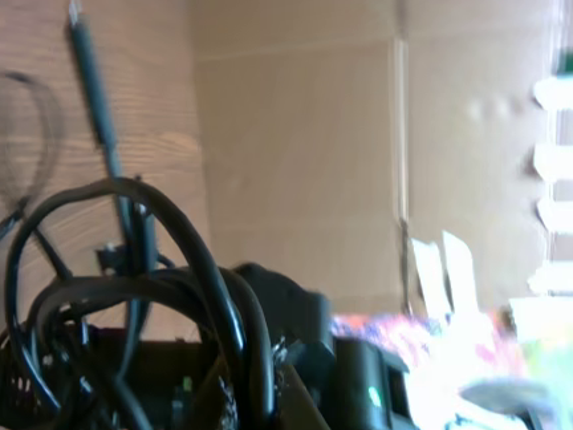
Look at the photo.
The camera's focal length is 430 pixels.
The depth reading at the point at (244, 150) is 957 millimetres.
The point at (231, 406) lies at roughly 67 millimetres from the camera.
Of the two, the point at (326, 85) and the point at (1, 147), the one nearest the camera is the point at (1, 147).
